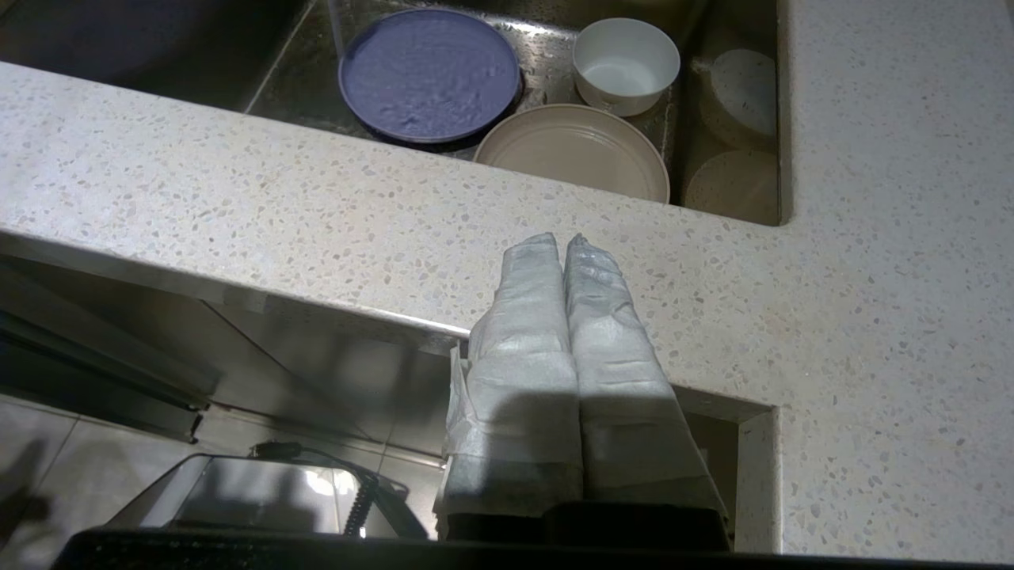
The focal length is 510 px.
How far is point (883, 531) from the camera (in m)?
0.201
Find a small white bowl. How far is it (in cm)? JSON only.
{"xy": [624, 50], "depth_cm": 59.8}
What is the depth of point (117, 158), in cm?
26.6
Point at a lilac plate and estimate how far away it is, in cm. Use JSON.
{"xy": [428, 68], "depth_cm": 57.5}
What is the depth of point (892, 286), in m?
0.252
